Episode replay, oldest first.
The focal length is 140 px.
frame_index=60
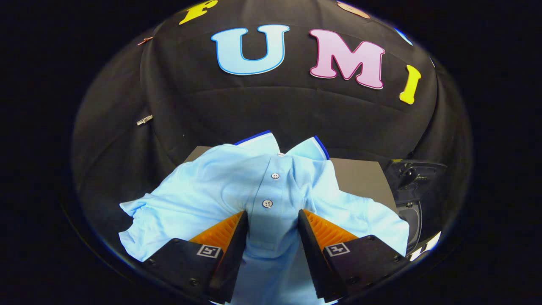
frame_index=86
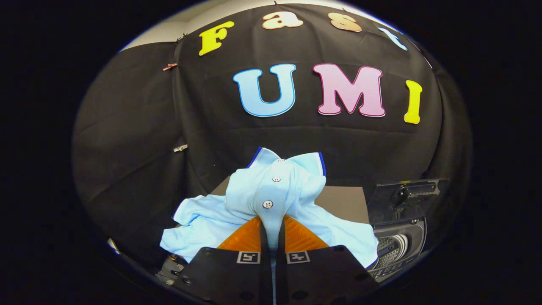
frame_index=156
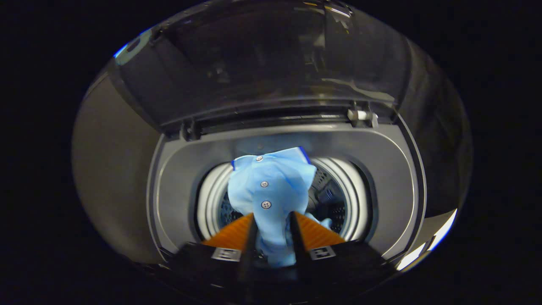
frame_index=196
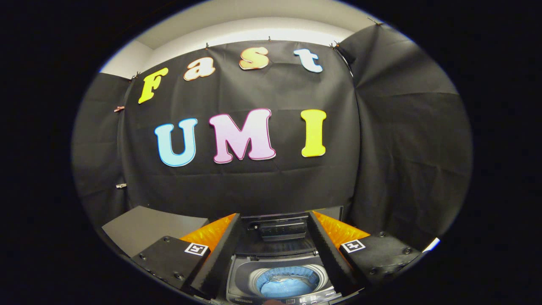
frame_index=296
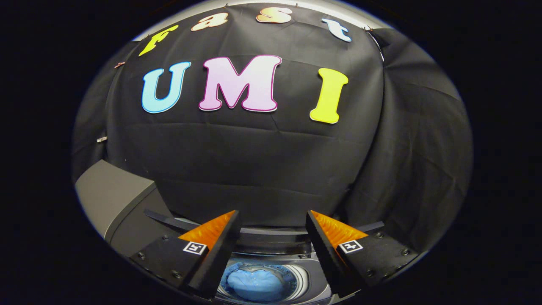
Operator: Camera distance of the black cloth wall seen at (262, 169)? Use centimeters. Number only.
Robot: 68
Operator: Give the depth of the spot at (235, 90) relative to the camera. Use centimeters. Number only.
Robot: 51
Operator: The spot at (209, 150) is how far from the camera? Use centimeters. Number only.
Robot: 61
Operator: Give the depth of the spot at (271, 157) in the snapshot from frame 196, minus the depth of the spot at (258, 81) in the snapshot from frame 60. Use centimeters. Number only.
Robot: 26
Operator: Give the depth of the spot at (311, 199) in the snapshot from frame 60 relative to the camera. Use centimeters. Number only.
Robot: 15
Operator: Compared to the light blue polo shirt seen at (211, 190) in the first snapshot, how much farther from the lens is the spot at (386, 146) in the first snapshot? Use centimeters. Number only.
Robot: 52
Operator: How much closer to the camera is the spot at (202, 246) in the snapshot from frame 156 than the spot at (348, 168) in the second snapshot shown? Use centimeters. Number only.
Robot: 66
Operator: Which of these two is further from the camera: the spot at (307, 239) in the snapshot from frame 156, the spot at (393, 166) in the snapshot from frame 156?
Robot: spot at (393, 166) in the snapshot from frame 156
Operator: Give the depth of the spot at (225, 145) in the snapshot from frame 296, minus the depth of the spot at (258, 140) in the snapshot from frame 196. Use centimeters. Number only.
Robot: -13
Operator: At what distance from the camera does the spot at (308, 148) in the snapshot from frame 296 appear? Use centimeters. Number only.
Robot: 65
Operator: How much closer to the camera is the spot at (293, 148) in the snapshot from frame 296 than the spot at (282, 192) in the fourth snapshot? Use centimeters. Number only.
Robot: 15
